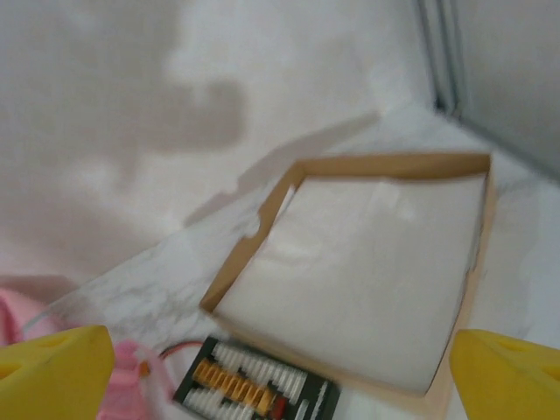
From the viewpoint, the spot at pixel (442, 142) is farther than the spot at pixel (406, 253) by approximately 4.6 inches.
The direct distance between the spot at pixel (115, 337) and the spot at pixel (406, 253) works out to 14.6 inches.
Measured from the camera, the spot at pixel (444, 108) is 18.8 inches away.
